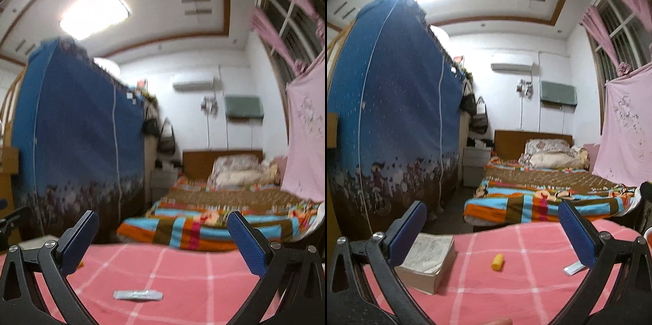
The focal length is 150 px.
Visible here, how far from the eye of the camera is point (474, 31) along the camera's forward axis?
2.379 meters

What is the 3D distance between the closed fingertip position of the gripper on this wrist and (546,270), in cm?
18.6

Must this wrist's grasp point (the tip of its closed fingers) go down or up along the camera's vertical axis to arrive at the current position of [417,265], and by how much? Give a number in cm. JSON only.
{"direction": "down", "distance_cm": 12.0}

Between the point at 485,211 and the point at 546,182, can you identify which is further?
the point at 546,182

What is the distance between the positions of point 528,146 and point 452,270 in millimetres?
2292

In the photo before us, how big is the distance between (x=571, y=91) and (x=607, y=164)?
1671 mm

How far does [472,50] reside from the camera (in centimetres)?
251.4

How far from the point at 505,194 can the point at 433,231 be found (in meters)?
0.683

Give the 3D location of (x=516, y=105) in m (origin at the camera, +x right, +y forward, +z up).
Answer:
(0.472, 2.601, 1.018)

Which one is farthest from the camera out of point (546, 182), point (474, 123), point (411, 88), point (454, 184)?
point (474, 123)

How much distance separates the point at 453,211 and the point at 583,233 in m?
1.534

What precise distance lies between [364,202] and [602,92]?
261.6 centimetres

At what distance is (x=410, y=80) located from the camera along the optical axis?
727 mm

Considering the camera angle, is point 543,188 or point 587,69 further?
point 587,69

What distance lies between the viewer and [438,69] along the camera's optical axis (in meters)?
1.069

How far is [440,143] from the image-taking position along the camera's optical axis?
4.090 ft

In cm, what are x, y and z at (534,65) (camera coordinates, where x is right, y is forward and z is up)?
(86.9, 246.3, 187.3)

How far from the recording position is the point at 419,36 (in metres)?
0.682

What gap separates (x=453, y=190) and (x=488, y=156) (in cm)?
78.4

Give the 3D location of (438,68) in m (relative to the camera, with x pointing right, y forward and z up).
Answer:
(-0.431, 1.078, 0.790)

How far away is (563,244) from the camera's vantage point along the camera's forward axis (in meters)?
0.264

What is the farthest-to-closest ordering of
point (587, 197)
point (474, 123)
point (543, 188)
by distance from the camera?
point (474, 123), point (543, 188), point (587, 197)

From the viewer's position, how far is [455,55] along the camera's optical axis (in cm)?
255.7

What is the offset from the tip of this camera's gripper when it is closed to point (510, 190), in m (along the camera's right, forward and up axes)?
(0.133, 0.824, -0.144)

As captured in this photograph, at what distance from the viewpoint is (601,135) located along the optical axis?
1.676m

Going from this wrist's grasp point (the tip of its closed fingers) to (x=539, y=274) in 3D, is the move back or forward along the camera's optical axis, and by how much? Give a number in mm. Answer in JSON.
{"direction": "forward", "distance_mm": 59}

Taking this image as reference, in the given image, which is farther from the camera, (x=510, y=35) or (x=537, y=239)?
(x=510, y=35)
